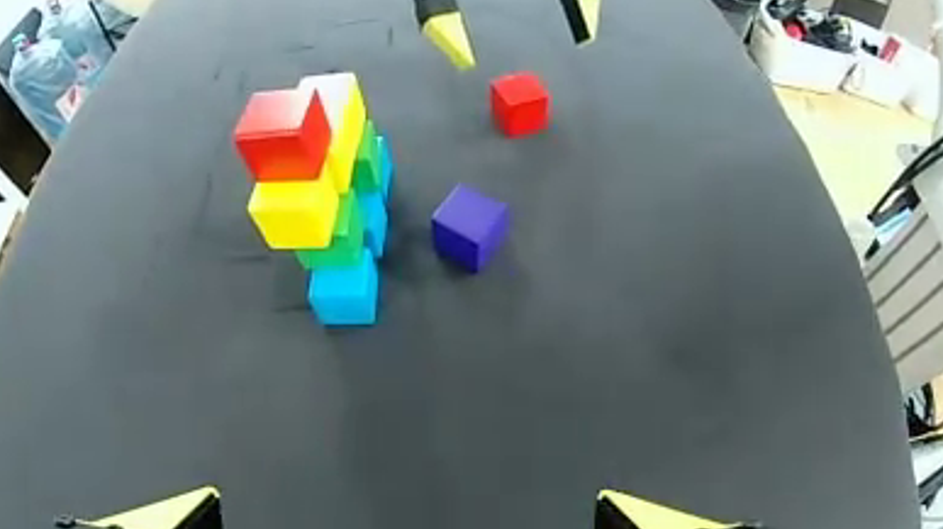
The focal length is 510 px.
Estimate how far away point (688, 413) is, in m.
0.233
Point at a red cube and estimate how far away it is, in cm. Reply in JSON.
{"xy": [281, 130], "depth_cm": 19.2}
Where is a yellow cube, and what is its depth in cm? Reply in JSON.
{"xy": [293, 213], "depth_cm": 21.2}
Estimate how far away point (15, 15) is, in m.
1.543
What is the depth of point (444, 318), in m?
0.277
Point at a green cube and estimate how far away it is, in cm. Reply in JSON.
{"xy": [342, 252], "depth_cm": 25.0}
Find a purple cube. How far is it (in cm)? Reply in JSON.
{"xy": [471, 220], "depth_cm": 26.8}
